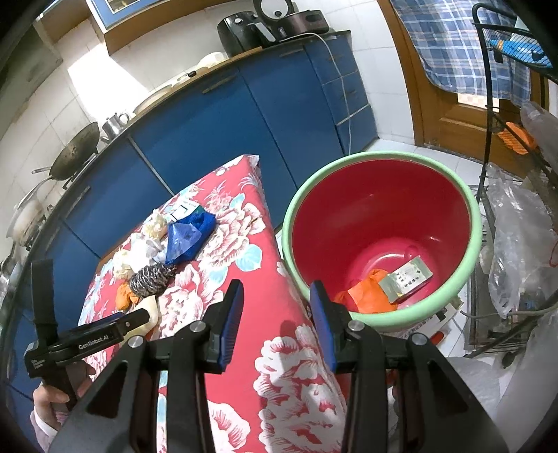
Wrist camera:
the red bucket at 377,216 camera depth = 14.8 inches
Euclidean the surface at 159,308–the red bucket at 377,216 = 15.6 inches
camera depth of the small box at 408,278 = 13.9 inches
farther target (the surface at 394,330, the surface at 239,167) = The surface at 239,167
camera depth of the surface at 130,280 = 9.6 inches
